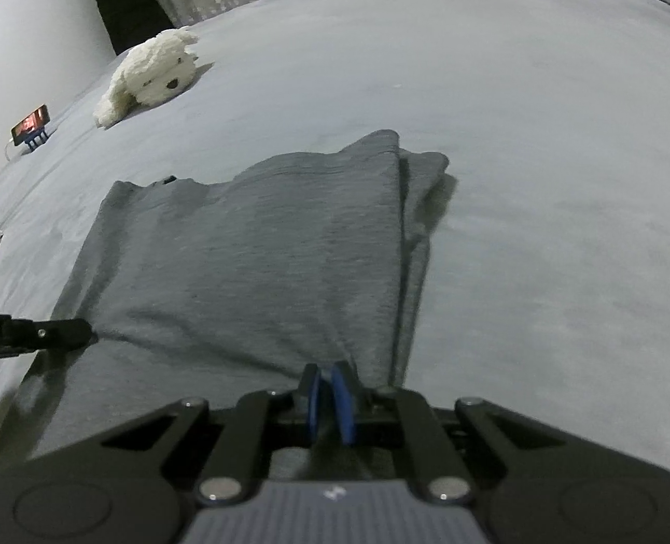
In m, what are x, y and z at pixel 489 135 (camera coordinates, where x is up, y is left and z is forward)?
(0.099, -0.111, 0.249)

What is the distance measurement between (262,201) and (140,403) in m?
0.13

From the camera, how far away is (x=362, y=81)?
0.37 m

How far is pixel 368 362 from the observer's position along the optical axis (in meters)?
0.16

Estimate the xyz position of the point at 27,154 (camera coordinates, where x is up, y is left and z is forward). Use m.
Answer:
(0.393, 1.002, 0.914)

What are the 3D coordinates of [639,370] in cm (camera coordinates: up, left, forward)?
(-4.1, -12.9, 12.1)

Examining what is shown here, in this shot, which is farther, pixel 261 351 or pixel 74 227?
pixel 74 227

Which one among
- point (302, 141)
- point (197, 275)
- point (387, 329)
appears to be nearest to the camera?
point (387, 329)

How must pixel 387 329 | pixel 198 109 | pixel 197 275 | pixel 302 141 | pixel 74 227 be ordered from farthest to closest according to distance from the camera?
pixel 198 109, pixel 74 227, pixel 302 141, pixel 197 275, pixel 387 329

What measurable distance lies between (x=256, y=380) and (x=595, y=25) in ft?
1.89

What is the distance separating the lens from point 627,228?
0.541 ft

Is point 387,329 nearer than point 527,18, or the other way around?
point 387,329

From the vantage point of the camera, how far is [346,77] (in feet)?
1.27

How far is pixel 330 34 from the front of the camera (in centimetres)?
53.6

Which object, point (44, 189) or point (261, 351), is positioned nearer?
point (261, 351)

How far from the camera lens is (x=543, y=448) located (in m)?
0.07

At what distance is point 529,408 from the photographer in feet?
0.43

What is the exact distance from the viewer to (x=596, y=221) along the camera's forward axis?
175 mm

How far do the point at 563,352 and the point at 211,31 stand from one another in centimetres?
128.1

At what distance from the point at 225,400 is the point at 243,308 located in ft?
0.17

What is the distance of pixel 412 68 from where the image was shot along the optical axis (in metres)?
0.36

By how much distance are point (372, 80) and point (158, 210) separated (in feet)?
0.82

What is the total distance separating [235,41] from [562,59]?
2.263 ft
